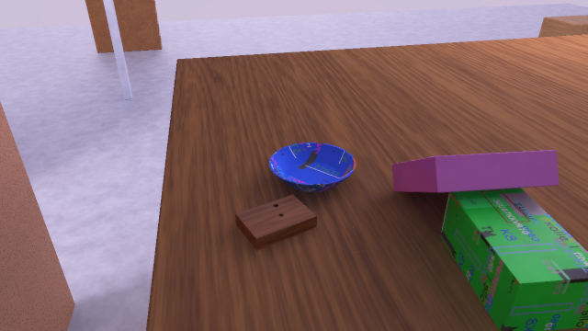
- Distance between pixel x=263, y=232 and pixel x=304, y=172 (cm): 12.0 cm
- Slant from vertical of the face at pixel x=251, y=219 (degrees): 90 degrees
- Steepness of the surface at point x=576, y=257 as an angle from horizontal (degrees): 0 degrees
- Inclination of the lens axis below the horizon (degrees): 30 degrees
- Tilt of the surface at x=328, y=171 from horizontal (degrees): 0 degrees
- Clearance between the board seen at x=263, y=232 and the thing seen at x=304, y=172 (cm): 1.1 cm
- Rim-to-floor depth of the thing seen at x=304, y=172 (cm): 1.7 cm
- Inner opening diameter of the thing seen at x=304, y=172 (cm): 8.7 cm
